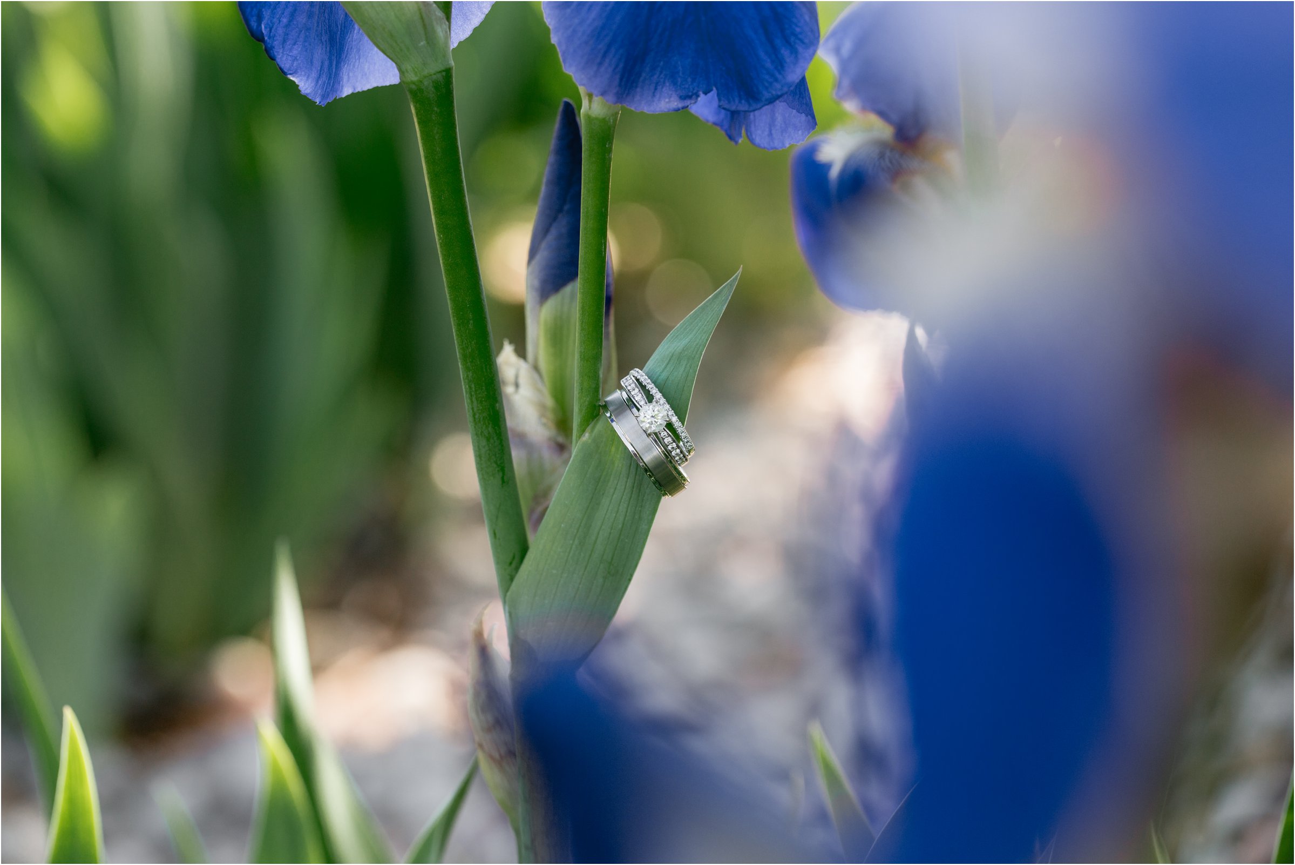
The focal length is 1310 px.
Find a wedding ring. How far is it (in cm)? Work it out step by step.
Pixel: (650, 432)
Endpoints: (622, 380), (683, 490)
Size in pixels = √((683 − 622)² + (490 − 380)²) = 126 px
Real size ≈ 2.1 cm
Distance = focal length × real size ÷ size in pixels = 1310 × 2.1 ÷ 126 = 21.8 cm
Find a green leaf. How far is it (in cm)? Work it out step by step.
Pixel: (601, 516)
Endpoints: (527, 660), (737, 275)
Size in pixels = √((737 − 527)² + (660 − 275)²) = 439 px
Real size ≈ 7.4 cm
Distance = focal length × real size ÷ size in pixels = 1310 × 7.4 ÷ 439 = 22.1 cm
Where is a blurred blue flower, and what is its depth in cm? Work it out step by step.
Pixel: (557, 217)
Endpoints: (536, 310), (567, 100)
Size in pixels = √((567 − 536)² + (310 − 100)²) = 212 px
Real size ≈ 4.0 cm
Distance = focal length × real size ÷ size in pixels = 1310 × 4.0 ÷ 212 = 24.7 cm
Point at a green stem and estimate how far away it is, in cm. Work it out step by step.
Pixel: (468, 319)
Endpoints: (429, 78), (507, 595)
Size in pixels = √((507 − 429)² + (595 − 78)²) = 523 px
Real size ≈ 8.8 cm
Distance = focal length × real size ÷ size in pixels = 1310 × 8.8 ÷ 523 = 22.0 cm
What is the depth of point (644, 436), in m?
0.215
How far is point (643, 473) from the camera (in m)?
0.220
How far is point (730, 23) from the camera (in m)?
0.193
